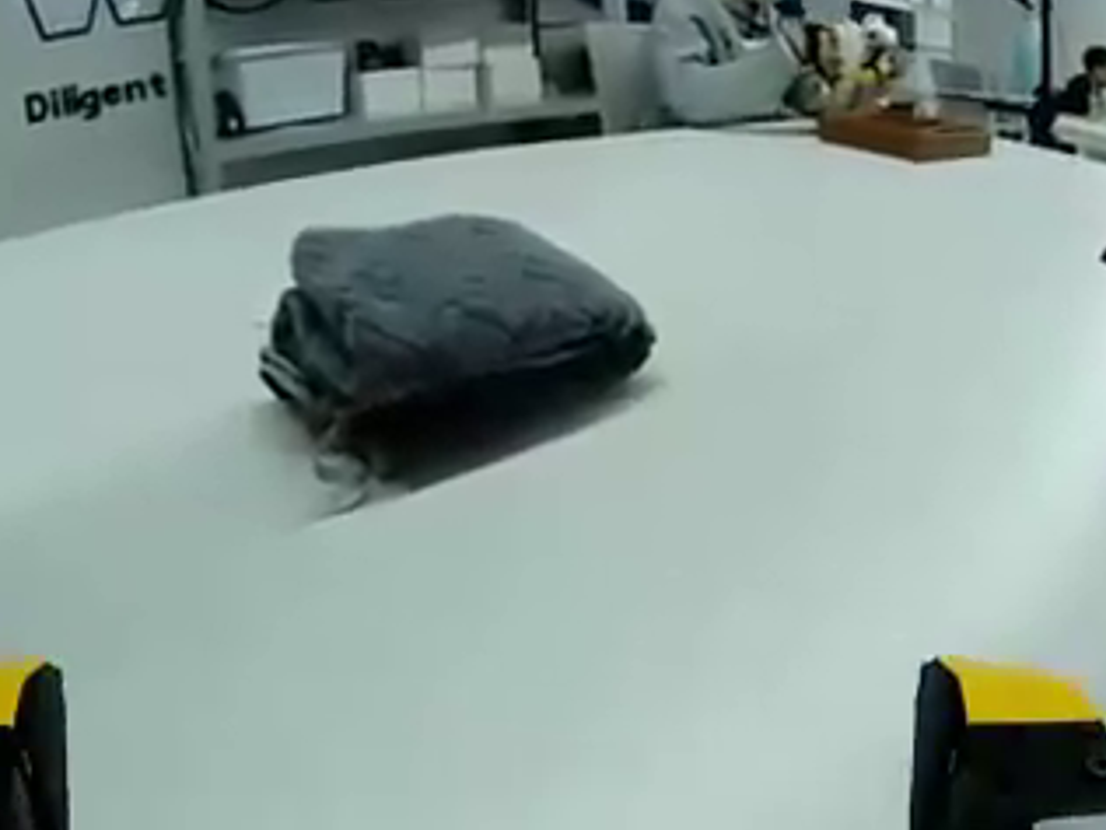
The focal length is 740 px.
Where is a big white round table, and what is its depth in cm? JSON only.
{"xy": [502, 698], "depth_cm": 22.0}
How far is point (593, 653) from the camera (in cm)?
23.5
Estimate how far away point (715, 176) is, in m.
1.001
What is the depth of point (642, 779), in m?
0.186
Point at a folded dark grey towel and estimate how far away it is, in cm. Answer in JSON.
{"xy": [453, 323], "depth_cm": 34.3}
